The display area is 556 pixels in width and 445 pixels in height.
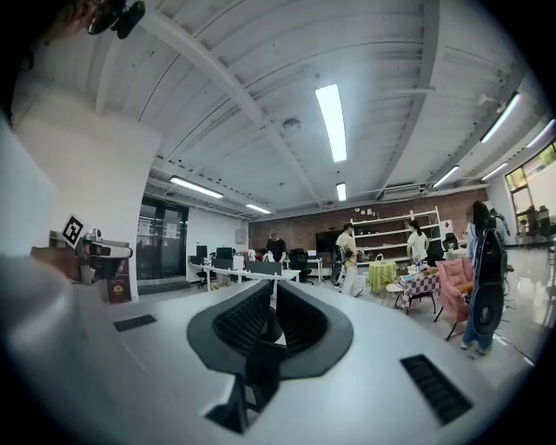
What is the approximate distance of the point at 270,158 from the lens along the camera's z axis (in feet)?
7.640

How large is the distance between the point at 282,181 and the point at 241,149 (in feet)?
4.571

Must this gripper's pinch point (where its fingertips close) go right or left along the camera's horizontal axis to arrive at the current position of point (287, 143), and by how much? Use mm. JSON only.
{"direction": "right", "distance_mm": 193}

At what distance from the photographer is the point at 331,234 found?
4.351 meters

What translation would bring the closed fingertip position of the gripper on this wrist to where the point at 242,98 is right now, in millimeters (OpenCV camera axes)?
(-322, -1260, 924)

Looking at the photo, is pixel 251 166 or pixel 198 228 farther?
pixel 198 228

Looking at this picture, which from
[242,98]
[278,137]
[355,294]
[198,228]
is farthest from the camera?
[198,228]

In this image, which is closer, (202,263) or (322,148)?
(322,148)

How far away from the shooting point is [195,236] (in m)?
4.180

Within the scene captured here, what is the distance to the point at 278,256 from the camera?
114.83 inches

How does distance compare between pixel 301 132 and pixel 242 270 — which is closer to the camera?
pixel 301 132

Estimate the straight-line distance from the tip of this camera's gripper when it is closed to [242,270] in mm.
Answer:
2893

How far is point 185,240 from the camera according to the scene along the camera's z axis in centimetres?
384.3

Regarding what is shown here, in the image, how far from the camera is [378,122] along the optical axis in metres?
1.371

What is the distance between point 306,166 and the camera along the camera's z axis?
259.4cm

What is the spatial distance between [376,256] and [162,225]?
6.732 metres

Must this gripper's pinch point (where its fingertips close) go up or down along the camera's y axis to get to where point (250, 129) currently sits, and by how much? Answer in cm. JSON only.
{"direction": "up", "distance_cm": 131.8}

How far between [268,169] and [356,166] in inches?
76.71

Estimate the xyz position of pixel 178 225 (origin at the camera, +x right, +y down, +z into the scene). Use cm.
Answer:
(-321.1, 22.6, 378.4)

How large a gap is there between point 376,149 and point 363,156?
0.307 meters

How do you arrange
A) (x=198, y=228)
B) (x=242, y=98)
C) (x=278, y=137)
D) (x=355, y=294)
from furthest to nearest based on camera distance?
(x=198, y=228)
(x=355, y=294)
(x=278, y=137)
(x=242, y=98)

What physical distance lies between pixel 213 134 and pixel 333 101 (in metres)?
1.621

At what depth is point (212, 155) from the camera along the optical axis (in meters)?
2.089

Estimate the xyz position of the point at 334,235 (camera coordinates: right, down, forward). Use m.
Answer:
(2.018, 0.567, 4.312)

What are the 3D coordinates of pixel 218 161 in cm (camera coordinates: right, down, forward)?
(-109.3, -110.1, 229.1)

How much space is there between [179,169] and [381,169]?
4522 millimetres

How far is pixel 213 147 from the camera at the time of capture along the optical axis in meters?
1.901
